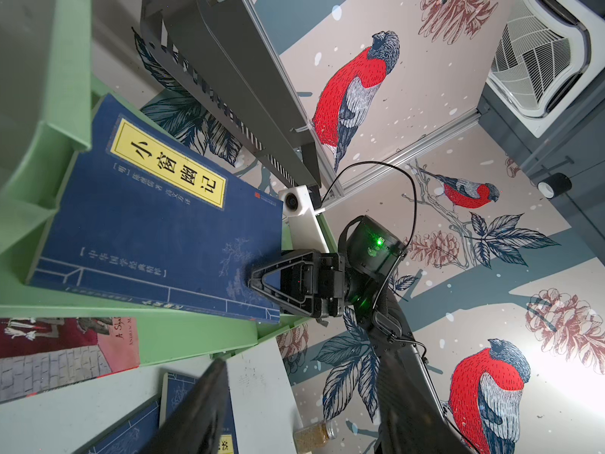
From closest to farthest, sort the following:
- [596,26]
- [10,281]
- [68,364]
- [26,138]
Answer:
1. [26,138]
2. [10,281]
3. [68,364]
4. [596,26]

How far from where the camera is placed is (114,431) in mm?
353

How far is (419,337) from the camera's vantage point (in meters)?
0.790

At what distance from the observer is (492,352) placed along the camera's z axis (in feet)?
2.361

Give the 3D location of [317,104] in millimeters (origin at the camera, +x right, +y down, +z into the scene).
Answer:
(35, -266, 589)

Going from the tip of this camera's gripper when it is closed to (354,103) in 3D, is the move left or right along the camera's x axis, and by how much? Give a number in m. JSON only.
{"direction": "right", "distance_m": 0.130}

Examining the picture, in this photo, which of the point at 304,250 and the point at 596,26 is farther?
the point at 596,26

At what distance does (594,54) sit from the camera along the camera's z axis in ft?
5.054

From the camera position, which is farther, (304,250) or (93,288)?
(304,250)

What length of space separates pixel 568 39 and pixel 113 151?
257.8 centimetres

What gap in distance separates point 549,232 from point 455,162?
1.040ft

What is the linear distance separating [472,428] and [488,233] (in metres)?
0.511

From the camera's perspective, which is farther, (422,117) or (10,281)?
(422,117)

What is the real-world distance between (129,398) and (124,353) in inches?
6.79

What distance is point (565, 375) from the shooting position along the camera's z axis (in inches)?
25.97

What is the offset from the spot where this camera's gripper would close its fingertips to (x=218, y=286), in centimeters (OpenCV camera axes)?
(-6.8, -0.3, 11.4)

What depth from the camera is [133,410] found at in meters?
0.393

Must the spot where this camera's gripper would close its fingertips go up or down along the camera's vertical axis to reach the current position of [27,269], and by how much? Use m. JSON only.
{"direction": "up", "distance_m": 0.030}

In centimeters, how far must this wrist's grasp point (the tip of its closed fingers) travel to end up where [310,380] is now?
90.4

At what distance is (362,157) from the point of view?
2.824 feet

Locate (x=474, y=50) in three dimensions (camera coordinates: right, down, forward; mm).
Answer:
(440, -421, 643)

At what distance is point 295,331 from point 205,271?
2.637 feet

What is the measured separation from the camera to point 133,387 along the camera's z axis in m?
0.407

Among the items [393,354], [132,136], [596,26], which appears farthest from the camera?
[596,26]

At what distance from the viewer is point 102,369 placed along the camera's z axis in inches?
10.18

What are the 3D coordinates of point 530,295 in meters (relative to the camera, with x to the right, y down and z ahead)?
(0.631, 0.176, 0.711)

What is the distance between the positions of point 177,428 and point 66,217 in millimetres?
136
